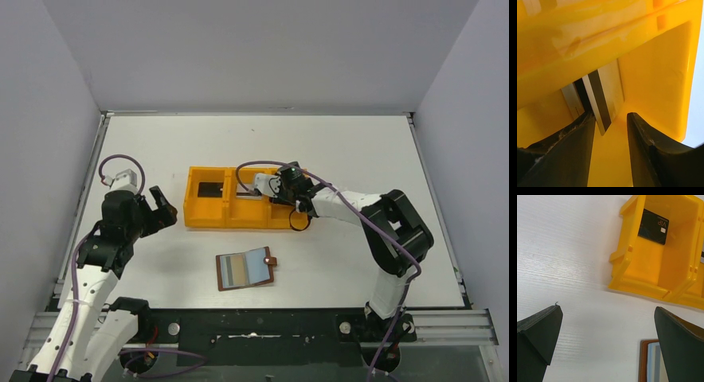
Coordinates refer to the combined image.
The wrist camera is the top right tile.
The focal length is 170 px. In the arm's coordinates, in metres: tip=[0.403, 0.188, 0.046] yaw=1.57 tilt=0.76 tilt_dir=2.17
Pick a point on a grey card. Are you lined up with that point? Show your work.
Grey card: pixel (603, 99)
Spot straight below the gripper: (606, 110)
Error right in the picture: about -0.002 m
Error up in the picture: about 0.012 m
Picture right, in the arm's axes = (cos(yaw), sin(yaw)) = (cos(1.57), sin(1.57)) = (0.001, 1.000)
Picture up, in the arm's axes = (-sin(yaw), cos(yaw)) = (-1.000, 0.001)
Move = error right * picture right + error up * picture up = -0.002 * (0.001, 1.000) + 0.012 * (-1.000, 0.001) = (-0.012, -0.002) m
Target = tip + move = (0.403, 0.188) + (-0.012, -0.002) = (0.391, 0.186) m
Length of the move = sqrt((-0.012)^2 + (-0.002)^2) = 0.012 m
Lined up (within 0.02 m)? 0.012 < 0.02, so yes
